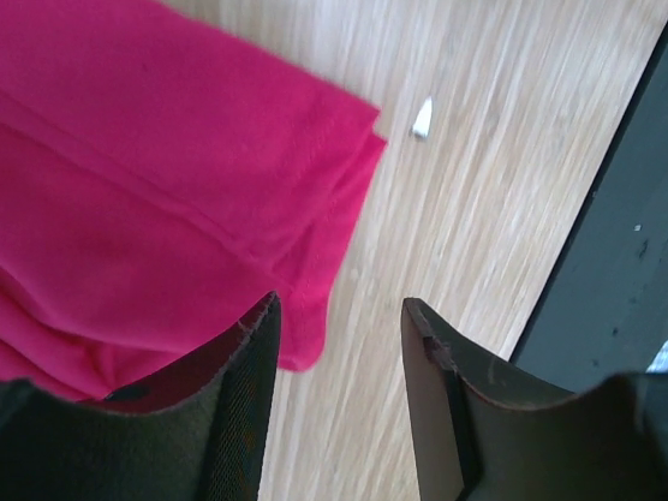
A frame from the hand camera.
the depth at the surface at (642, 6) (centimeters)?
Maybe 18 cm.

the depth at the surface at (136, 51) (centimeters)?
Maybe 15 cm.

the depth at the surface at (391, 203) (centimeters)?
Maybe 20 cm.

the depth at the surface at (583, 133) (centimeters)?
Maybe 20 cm.

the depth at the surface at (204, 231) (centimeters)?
Maybe 18 cm.

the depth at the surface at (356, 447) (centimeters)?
Maybe 29 cm.

